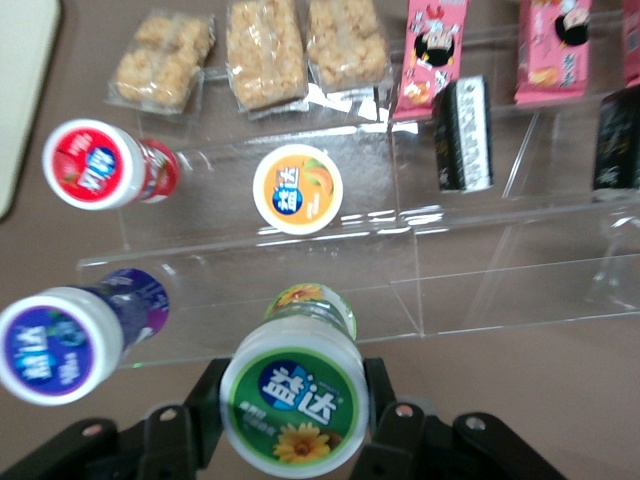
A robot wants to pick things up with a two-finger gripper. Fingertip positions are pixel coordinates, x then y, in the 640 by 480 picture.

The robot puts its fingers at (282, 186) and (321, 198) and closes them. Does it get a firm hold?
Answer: No

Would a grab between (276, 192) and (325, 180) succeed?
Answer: No

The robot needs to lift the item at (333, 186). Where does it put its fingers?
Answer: [[291, 245], [312, 135]]

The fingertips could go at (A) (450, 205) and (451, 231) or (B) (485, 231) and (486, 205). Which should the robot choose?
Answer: B

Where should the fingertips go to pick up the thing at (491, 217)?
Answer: [[471, 243], [483, 196]]

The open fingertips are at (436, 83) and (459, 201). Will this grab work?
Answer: Yes

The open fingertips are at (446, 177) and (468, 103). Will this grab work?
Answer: No

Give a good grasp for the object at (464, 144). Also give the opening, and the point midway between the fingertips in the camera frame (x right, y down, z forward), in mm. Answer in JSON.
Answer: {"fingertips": [[419, 147], [495, 133]], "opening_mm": 56, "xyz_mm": [98, -73, 282]}

